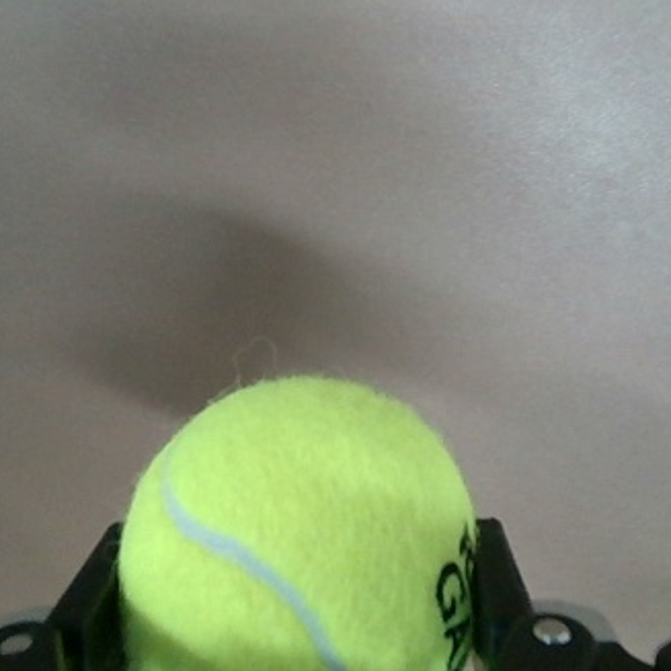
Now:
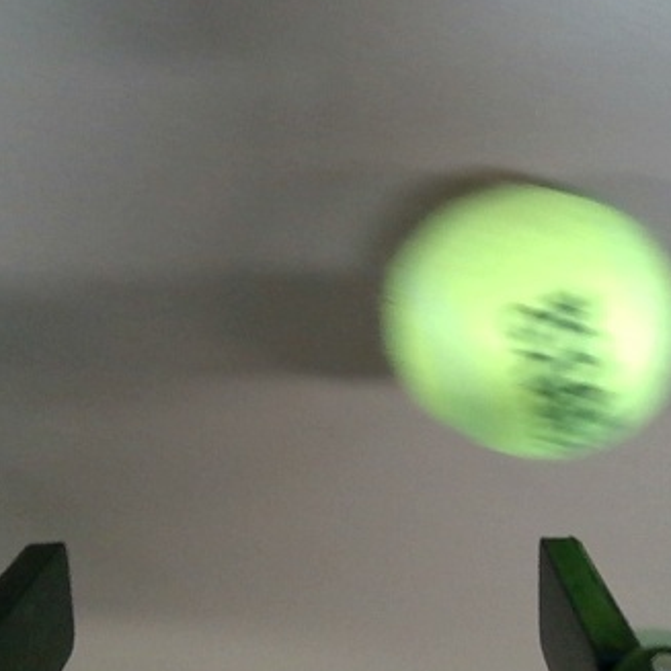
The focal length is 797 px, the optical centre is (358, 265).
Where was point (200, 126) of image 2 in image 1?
[633, 524]
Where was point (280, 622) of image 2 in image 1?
out of view
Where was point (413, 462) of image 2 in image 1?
out of view
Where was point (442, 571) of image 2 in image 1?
out of view
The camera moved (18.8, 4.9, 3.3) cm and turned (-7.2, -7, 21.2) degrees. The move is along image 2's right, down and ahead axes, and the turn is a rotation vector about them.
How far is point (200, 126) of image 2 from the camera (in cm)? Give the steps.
Match in image 1: (633, 524)
Lens distortion: small
Without the rotation = (633, 524) rotated by (7.2, 7, -21.2) degrees = (798, 293)
Shift in x = 798 − 200 = 598 px
Pixels from centre = 798 − 358 = 440 px
Depth = (focal length × move right − pixels from centre × move ahead) ÷ shift = (797 × 18.8 − 440 × 3.3) ÷ 598 = (14983.6 − 1452) ÷ 598 = 13531.6 ÷ 598 = 22.6 cm
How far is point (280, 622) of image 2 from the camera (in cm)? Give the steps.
Match in image 1: out of view, so can't triangulate
Estimated depth ≈ 29.2 cm
